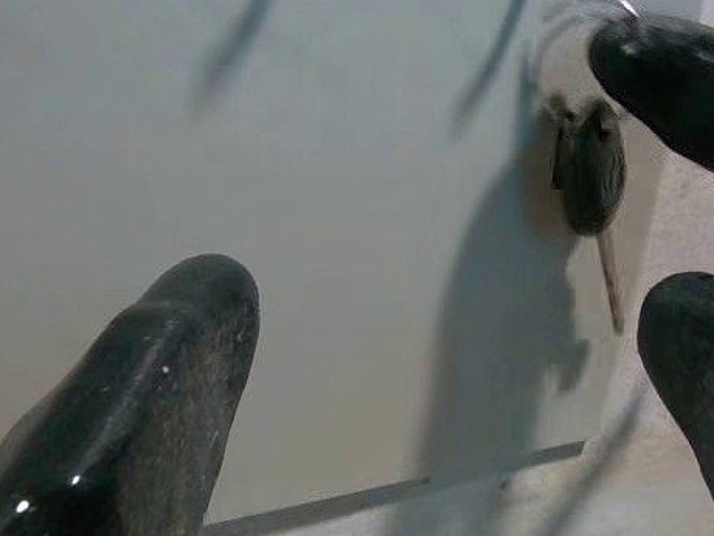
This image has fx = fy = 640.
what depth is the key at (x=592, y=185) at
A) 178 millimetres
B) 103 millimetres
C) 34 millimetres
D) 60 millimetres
A
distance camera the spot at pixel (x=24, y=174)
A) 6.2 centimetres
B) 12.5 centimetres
B
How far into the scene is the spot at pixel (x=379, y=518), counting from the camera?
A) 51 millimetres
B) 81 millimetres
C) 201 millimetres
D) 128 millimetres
C
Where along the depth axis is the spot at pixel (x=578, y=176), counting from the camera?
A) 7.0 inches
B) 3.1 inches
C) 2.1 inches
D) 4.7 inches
A
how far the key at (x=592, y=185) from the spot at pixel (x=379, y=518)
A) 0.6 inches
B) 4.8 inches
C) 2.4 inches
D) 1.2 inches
B
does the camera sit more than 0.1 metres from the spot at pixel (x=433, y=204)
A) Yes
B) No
A
